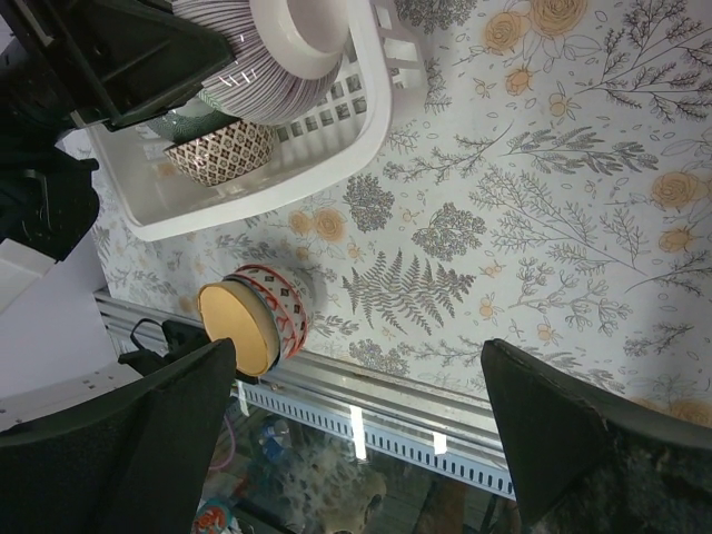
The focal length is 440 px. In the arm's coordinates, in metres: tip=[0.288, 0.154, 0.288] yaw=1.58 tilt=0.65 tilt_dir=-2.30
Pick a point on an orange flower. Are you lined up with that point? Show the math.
Orange flower: pixel (329, 227)
Where the gripper would land, going straight down: (524, 168)
Offset right in the image ≈ -0.199 m
Offset up in the image ≈ -0.087 m
Image right, in the arm's axes = (cos(yaw), sin(yaw)) = (cos(1.58), sin(1.58)) = (-0.009, 1.000)
Image up, in the arm's axes = (-sin(yaw), cos(yaw)) = (-1.000, -0.009)
Move = offset right × image right + offset up × image up = -0.199 × (-0.009, 1.000) + (-0.087) × (-1.000, -0.009) = (0.089, -0.198) m
Target = tip + move = (0.288, 0.154) + (0.089, -0.198) = (0.377, -0.044) m
Length of the move = √(0.089² + (-0.198)²) = 0.217 m
Lined up (within 0.02 m)? 0.217 ≥ 0.02, so no
